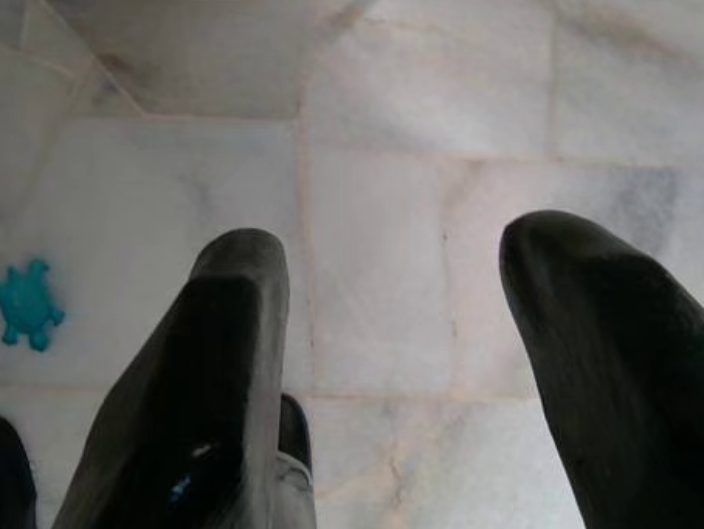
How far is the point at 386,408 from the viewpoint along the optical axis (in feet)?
2.128

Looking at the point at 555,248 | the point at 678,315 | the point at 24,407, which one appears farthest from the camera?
the point at 24,407

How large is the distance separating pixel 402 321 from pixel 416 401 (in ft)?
0.266

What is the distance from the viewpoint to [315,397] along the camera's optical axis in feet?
2.117

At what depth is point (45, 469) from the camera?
2.040ft

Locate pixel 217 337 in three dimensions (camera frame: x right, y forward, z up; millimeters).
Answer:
(-14, 66, -8)

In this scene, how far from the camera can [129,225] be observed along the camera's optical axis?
651 millimetres

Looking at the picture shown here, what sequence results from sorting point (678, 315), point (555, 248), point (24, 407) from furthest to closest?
point (24, 407) > point (555, 248) > point (678, 315)

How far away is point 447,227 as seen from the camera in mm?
673

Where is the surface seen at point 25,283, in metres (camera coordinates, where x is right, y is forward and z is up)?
(-0.338, 0.628, -0.020)

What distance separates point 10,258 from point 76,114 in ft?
0.560

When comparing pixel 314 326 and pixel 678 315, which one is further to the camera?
pixel 314 326

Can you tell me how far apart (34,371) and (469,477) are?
0.456 metres

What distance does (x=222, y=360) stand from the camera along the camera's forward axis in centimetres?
6.3

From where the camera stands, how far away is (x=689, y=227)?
2.289ft

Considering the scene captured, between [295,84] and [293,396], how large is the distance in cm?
33.5

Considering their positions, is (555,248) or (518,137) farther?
(518,137)

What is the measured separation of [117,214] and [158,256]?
6.5 centimetres

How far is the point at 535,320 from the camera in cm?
9.3

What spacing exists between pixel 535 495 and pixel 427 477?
110 millimetres

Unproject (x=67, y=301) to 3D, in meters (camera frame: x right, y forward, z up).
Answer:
(-0.297, 0.638, -0.039)

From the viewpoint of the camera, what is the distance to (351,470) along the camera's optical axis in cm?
64.1
